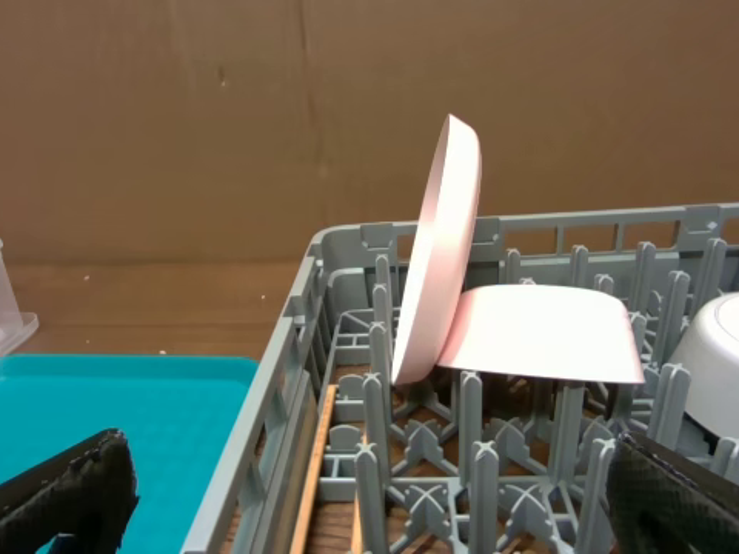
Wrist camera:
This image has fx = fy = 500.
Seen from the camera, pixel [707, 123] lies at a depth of 52 cm.
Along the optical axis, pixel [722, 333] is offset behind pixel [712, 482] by 20 cm.
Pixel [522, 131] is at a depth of 55 cm.
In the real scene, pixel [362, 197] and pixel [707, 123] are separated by 38 cm, point to point.
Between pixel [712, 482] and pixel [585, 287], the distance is 41 cm.
